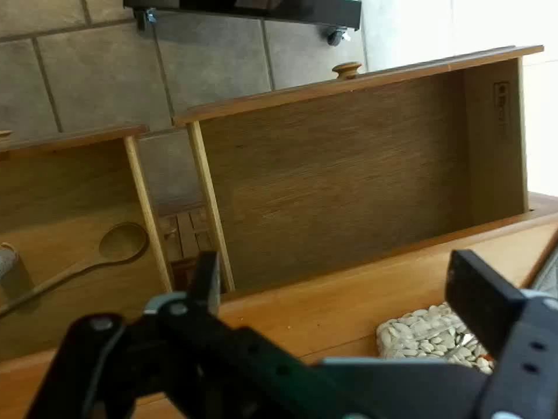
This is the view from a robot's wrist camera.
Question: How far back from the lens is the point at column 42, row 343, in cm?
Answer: 62.8 cm.

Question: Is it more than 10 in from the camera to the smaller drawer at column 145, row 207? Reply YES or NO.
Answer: YES.

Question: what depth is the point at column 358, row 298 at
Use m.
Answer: 0.506 m.

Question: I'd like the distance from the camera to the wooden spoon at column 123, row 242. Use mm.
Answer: 634 mm.

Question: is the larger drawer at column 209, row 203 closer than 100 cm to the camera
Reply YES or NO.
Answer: YES.

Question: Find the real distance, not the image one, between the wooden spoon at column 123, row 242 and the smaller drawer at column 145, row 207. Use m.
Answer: 0.134 m.

